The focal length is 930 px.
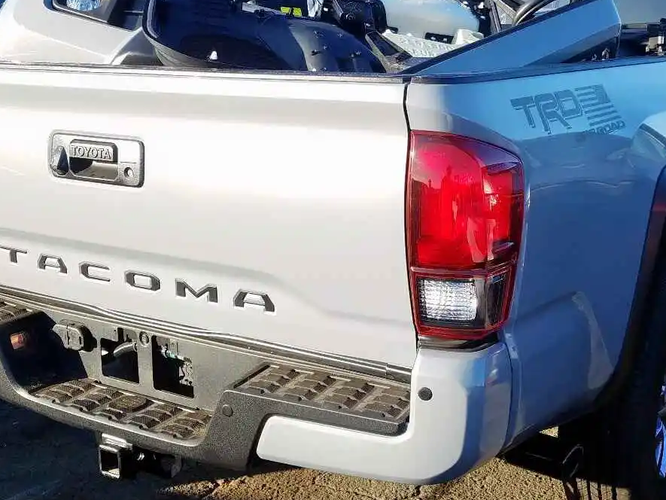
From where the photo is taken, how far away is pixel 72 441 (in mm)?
3926

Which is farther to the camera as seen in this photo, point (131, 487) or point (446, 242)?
point (131, 487)

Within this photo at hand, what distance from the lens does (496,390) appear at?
2.05m

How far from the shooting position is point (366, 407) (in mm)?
2172

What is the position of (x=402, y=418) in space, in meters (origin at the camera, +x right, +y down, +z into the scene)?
(0.16, 0.38, 2.11)

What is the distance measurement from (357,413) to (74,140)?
1.08m

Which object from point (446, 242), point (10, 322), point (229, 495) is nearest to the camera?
point (446, 242)

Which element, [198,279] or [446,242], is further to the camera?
[198,279]

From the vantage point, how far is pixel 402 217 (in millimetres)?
2040

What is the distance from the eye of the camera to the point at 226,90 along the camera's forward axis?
2.23m

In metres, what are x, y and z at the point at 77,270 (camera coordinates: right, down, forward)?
(-0.71, 0.06, 2.68)

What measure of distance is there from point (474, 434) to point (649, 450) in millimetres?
1008

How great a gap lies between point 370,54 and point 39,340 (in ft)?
4.97

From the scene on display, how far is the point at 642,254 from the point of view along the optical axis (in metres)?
2.64

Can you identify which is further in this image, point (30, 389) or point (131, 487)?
point (131, 487)

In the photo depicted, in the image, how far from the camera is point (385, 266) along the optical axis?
2093mm

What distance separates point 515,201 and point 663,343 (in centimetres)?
101

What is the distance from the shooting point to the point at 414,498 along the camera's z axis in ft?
11.2

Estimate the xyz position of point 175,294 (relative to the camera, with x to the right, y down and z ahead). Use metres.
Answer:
(-0.41, 0.11, 2.47)

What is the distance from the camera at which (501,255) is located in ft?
6.72

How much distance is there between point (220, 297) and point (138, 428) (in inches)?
16.7

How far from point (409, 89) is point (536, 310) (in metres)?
0.62

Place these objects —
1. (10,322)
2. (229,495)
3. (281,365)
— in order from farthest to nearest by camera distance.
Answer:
(229,495) → (10,322) → (281,365)
